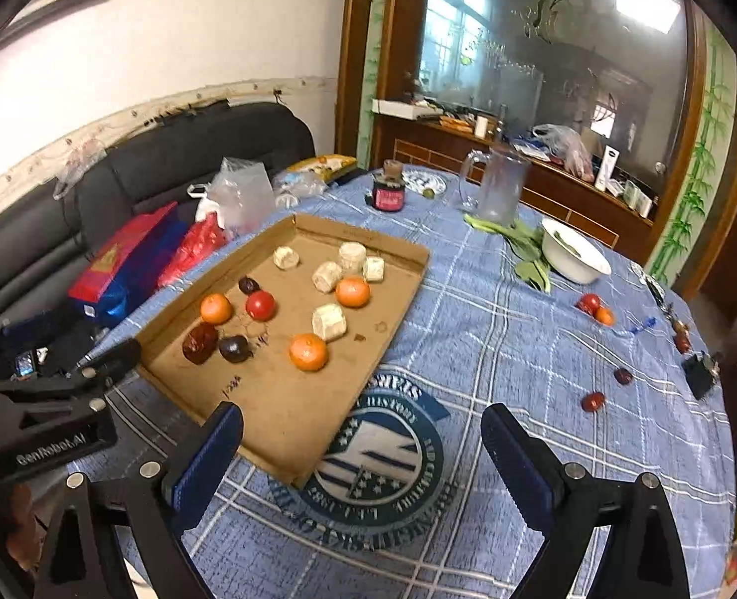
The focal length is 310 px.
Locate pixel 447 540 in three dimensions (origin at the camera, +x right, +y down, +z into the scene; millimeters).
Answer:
(58, 170, 162)

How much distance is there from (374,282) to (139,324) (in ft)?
0.928

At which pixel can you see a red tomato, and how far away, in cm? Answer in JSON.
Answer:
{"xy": [260, 305], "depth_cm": 28.7}

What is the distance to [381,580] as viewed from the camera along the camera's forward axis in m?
0.138

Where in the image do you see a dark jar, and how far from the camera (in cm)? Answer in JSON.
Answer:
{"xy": [389, 193], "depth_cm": 50.7}

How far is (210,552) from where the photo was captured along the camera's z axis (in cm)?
13.3

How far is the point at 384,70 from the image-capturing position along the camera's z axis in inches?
41.88

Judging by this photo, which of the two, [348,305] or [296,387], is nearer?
[296,387]

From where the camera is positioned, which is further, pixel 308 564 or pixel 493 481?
pixel 493 481

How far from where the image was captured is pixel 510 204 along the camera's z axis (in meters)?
0.496

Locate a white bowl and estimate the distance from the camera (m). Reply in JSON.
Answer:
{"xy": [578, 260], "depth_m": 0.390}

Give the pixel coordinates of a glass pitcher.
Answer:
(499,188)

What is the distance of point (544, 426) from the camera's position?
0.790 ft

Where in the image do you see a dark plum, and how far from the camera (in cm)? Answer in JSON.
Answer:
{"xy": [233, 348], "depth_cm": 25.0}

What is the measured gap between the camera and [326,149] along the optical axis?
1.591 meters

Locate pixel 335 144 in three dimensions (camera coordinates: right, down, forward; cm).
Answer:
(-17.4, -83.3, 148.8)

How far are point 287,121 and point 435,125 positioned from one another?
2.100 feet

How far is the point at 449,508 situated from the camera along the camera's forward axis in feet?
0.600

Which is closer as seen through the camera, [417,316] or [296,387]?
[296,387]

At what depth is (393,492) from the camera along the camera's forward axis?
0.191 m

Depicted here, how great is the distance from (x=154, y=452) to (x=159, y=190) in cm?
100.2

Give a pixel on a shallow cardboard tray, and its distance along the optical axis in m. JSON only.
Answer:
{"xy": [396, 293], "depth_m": 0.359}

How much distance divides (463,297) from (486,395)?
14.1cm
